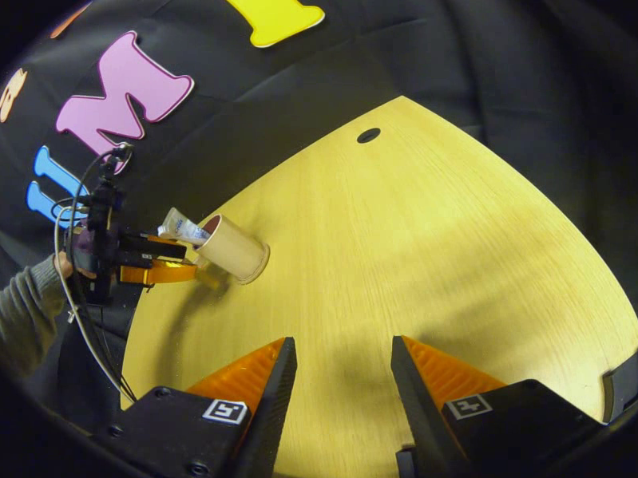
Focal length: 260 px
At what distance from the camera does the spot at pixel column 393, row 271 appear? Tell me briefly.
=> Its depth is about 254 mm.
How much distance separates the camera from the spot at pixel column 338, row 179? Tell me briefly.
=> It's about 437 mm away.
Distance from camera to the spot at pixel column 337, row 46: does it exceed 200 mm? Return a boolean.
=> True
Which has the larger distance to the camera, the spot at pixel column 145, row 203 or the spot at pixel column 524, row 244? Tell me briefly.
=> I'd go with the spot at pixel column 145, row 203.
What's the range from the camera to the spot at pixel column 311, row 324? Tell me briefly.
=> Somewhere near 276 mm.
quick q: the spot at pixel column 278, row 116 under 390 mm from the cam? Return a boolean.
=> False
